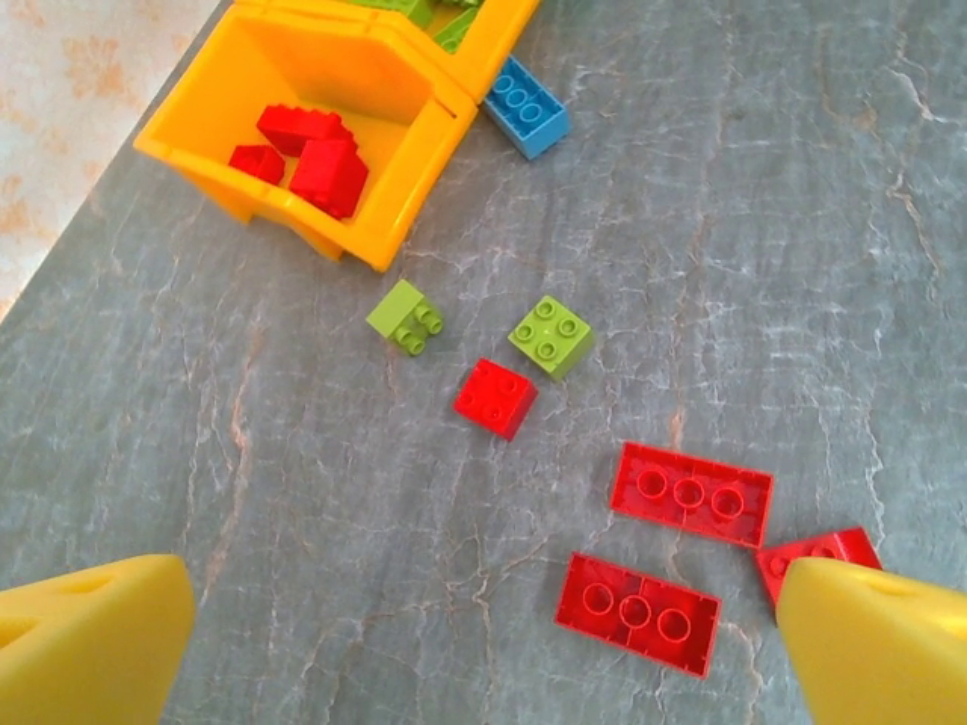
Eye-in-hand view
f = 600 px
Would you say the lime green lego seen at [552, 336] is left or right of the gripper?
(a) right
(b) left
(a)
How far forward, along the gripper's axis, is the lime green lego seen at [552, 336] from the tips of the jaws?
(a) 46.4 cm
(b) 21.4 cm
(c) 31.5 cm
(b)
Am I, at my fingertips, closer than 59 cm to the blue brick?
(a) Yes
(b) No
(a)
